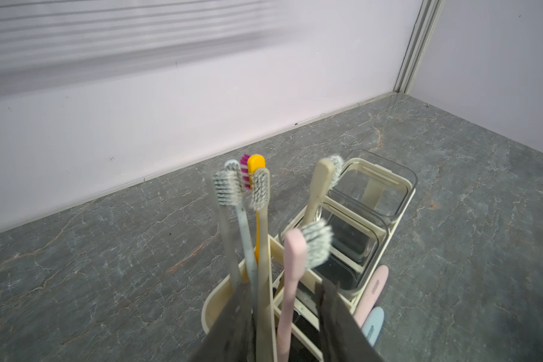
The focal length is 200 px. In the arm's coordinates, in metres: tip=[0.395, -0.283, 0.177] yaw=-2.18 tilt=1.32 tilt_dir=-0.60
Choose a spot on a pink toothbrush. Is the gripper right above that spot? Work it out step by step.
Pink toothbrush: pixel (293, 251)
Where the gripper would land: (280, 293)
Error right in the image ≈ 0.005 m
Error up in the image ≈ 0.000 m
Image right, in the arm's axes = (cos(yaw), sin(yaw)) = (cos(-2.18), sin(-2.18)) = (-0.572, -0.820)
Image up, in the arm's axes = (-sin(yaw), cos(yaw)) = (0.820, -0.572)
Move = error right · image right + error up · image up = 0.005 · (-0.572, -0.820) + 0.000 · (0.820, -0.572) = (-0.003, -0.004) m
Goal = tip + move = (0.395, -0.283) + (-0.003, -0.004) = (0.392, -0.287) m
Distance to move = √((-0.003)² + (-0.004)²) = 0.005 m
Lined up (within 0.02 m)? 0.005 < 0.02, so yes
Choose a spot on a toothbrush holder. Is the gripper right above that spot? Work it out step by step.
Toothbrush holder: pixel (211, 308)
Where the gripper would land: (280, 293)
Error right in the image ≈ -0.048 m
Error up in the image ≈ 0.010 m, ignoring height (the point only appears below the landing spot because of the viewpoint)
Image right, in the arm's axes = (cos(yaw), sin(yaw)) = (cos(-2.18), sin(-2.18)) = (-0.572, -0.820)
Image up, in the arm's axes = (-sin(yaw), cos(yaw)) = (0.820, -0.572)
Move = error right · image right + error up · image up = -0.048 · (-0.572, -0.820) + 0.010 · (0.820, -0.572) = (0.036, 0.034) m
Goal = tip + move = (0.395, -0.283) + (0.036, 0.034) = (0.431, -0.249) m
Distance to move = √(0.036² + 0.034²) = 0.050 m
Lined up (within 0.02 m)? 0.050 ≥ 0.02, so no
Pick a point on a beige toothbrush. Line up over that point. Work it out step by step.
Beige toothbrush: pixel (263, 266)
Where the gripper would land: (280, 293)
Error right in the image ≈ -0.013 m
Error up in the image ≈ 0.031 m
Image right, in the arm's axes = (cos(yaw), sin(yaw)) = (cos(-2.18), sin(-2.18)) = (-0.572, -0.820)
Image up, in the arm's axes = (-sin(yaw), cos(yaw)) = (0.820, -0.572)
Move = error right · image right + error up · image up = -0.013 · (-0.572, -0.820) + 0.031 · (0.820, -0.572) = (0.033, -0.007) m
Goal = tip + move = (0.395, -0.283) + (0.033, -0.007) = (0.428, -0.290) m
Distance to move = √(0.033² + (-0.007)²) = 0.034 m
Lined up already (within 0.02 m)? 0.034 ≥ 0.02, so no
